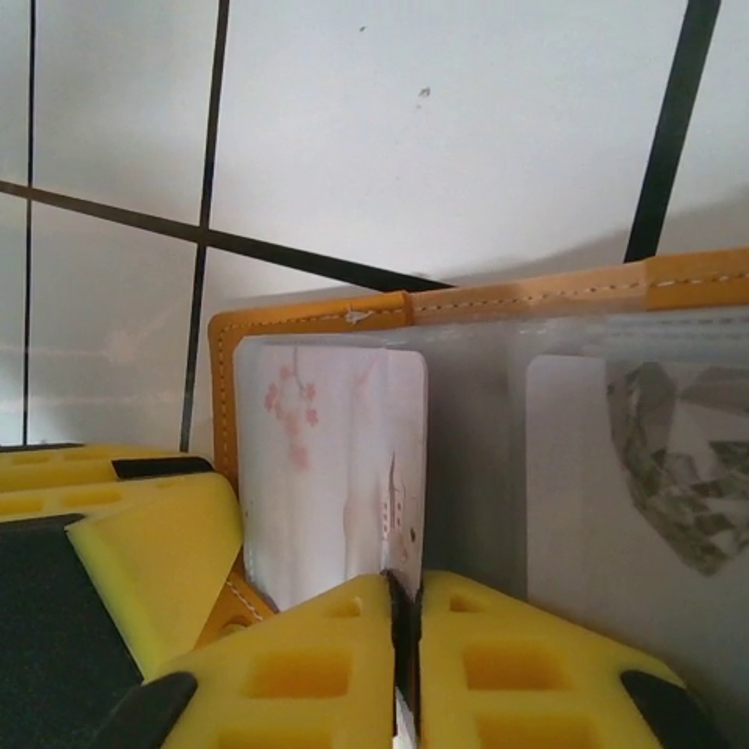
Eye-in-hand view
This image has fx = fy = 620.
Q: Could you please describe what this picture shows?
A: Yellow gripper fingers are holding a card with pink blossoms at a clear-pocketed holder with stitched orange-brown edging, with another card bearing a gem-like picture to the right, all on a white tiled surface with dark grout lines.
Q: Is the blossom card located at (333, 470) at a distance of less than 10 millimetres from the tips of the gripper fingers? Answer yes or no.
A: no
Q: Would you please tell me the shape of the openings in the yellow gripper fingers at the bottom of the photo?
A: The larger openings are roughly rectangular.
